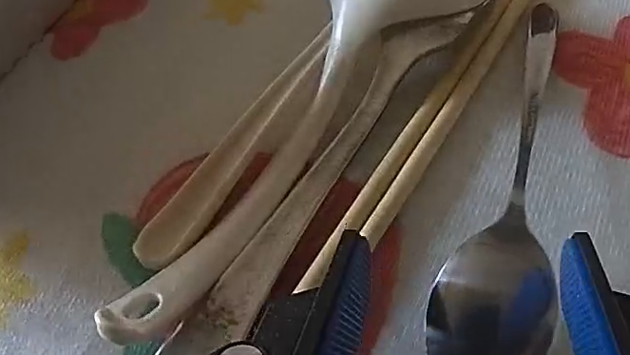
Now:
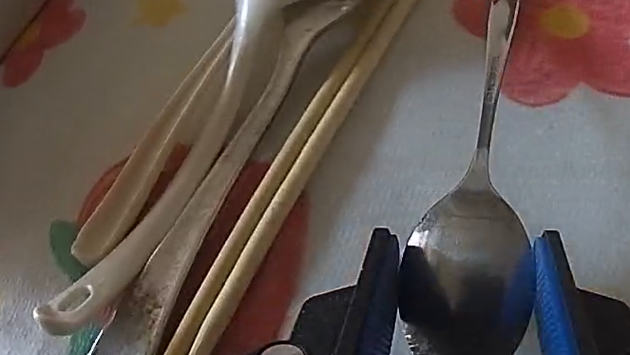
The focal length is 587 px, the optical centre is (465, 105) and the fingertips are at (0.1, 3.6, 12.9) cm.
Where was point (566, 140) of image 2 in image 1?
out of view
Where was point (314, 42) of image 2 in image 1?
[412, 66]
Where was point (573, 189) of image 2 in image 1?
out of view
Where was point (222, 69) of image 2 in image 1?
[313, 80]
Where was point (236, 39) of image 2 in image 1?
[329, 50]
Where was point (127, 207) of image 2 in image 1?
[201, 210]
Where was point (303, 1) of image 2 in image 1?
[404, 23]
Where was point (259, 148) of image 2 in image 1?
[352, 167]
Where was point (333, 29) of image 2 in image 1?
[432, 56]
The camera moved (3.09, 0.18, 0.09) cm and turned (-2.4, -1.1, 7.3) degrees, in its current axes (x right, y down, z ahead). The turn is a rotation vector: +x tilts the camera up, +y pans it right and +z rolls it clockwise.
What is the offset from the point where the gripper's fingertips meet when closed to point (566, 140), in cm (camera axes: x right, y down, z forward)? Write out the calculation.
Same point in image 1: out of view, so can't triangulate
Depth ≈ 15.9 cm
Right of the camera = (x − centre x) × depth / focal length = (566 − 465) × 15.9 / 587 = 2.7 cm
Down from the camera = (y − centre y) × depth / focal length = (140 − 105) × 15.9 / 587 = 0.9 cm
Offset = (right, down, depth) − fingertips = (2.7, 0.9, 15.9) − (0.1, 3.6, 12.9) = (2.6, -2.7, 3.0) cm
Is that point where the fingertips would close? no
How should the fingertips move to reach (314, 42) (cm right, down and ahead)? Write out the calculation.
Same point in image 1: (412, 66)
Lens distortion: small
Without the rotation = (412, 66) rotated by (2.4, 1.1, -7.3) degrees = (417, 48)
Disparity in x = 417 − 314 = 103 px
Pixels from centre = 417 − 465 = -48 px
Depth = (focal length × move right − pixels from centre × move ahead) / disparity = (587 × 3.09 − (-48) × 0.09) / 103 = (1813.83 − (-4.32)) / 103 = 1818.15 / 103 = 17.7 cm
Right of the camera ≈ -4.7 cm
Down from the camera ≈ -1.9 cm
Offset = (right, down, depth) − fingertips = (-4.7, -1.9, 17.7) − (0.1, 3.6, 12.9) = (-4.8, -5.5, 4.8) cm
Is that point where the fingertips would close? no
